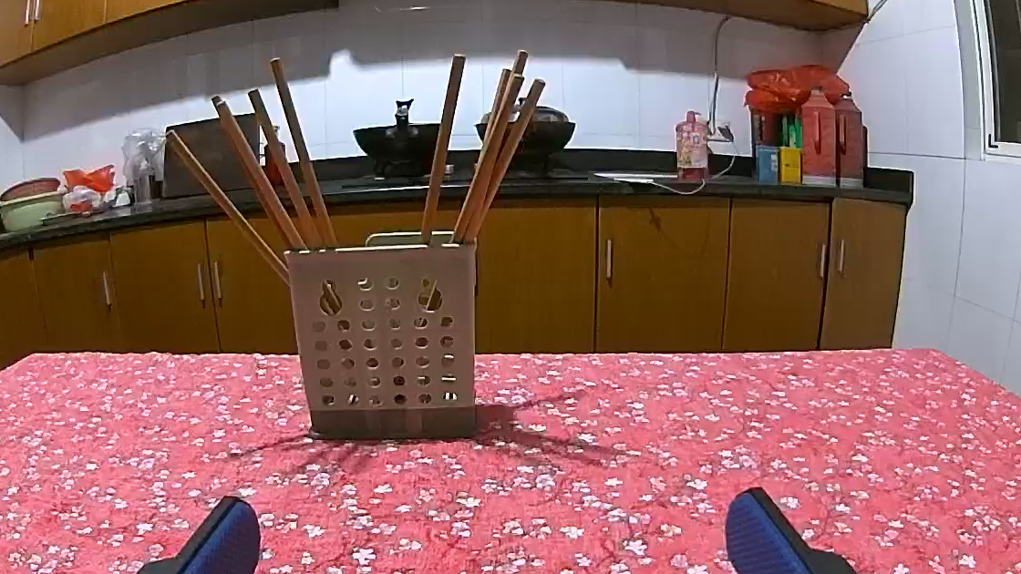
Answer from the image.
<question>Tell me if the perforated utensil holder @ x=386, y=317 would slide into a 70 mm opening without touching the sides.</question>
<answer>Nope</answer>
